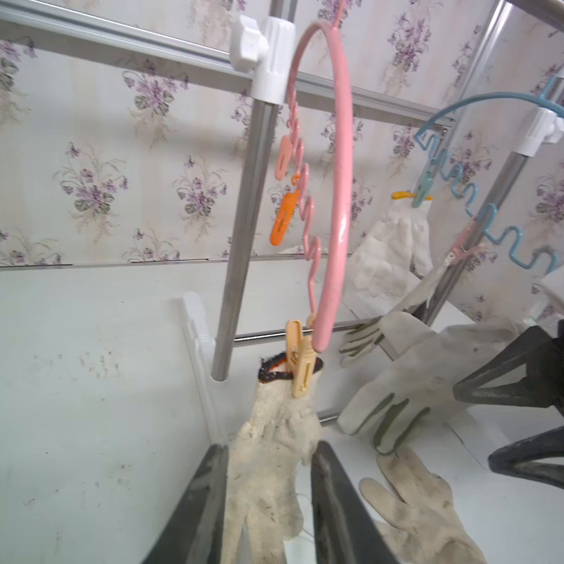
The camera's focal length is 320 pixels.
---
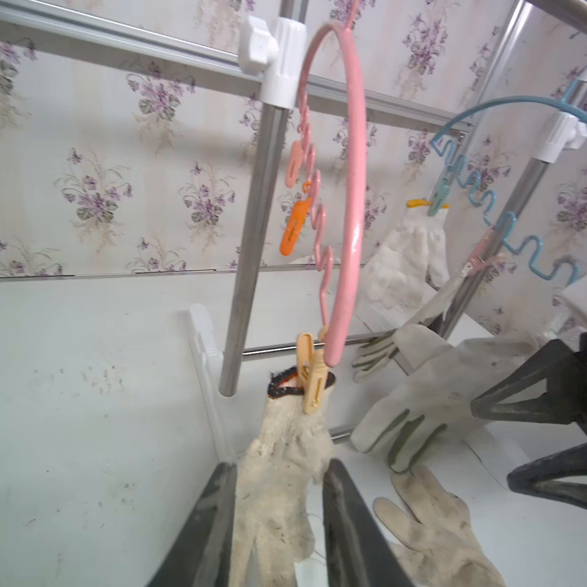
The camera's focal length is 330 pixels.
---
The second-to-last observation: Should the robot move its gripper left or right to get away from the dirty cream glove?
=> Left
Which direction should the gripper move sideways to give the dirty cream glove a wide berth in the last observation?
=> Left
